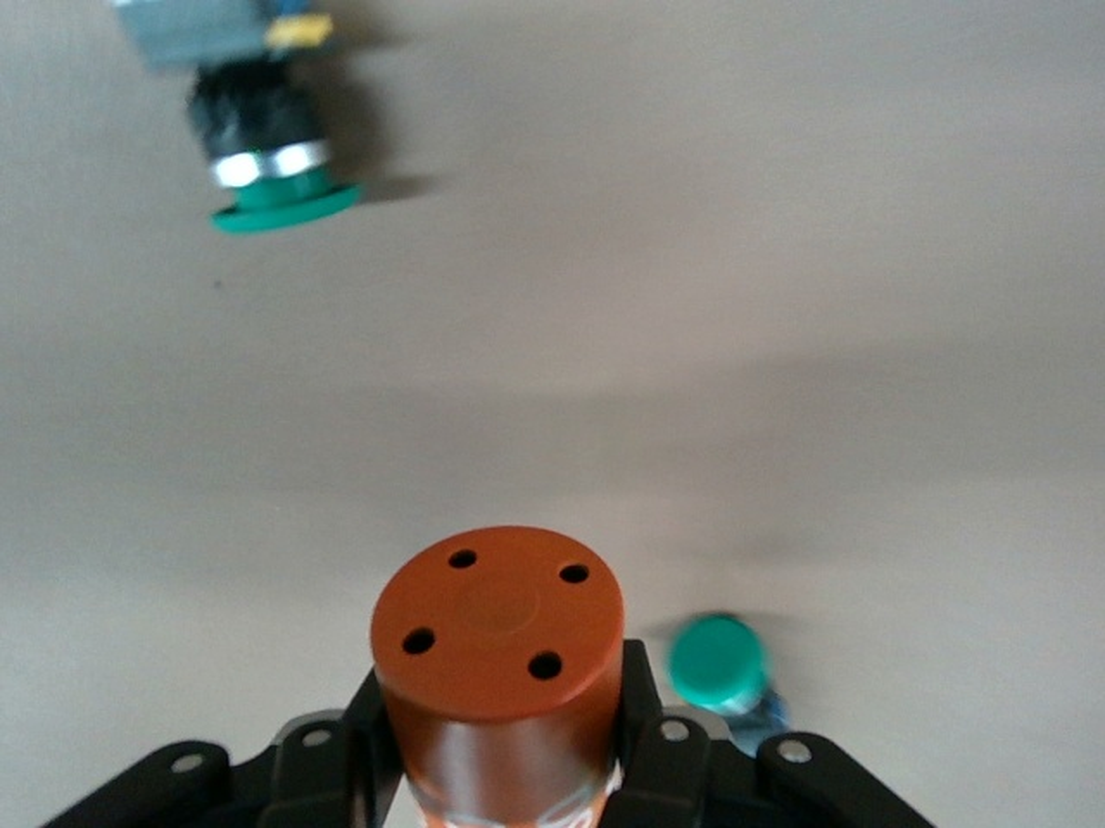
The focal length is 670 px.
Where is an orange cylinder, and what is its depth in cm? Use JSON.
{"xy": [496, 633], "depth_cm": 11.5}
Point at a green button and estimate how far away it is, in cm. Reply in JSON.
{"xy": [719, 671], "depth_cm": 25.1}
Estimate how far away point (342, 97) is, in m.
0.177
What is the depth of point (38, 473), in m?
0.265
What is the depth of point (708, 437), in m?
0.222
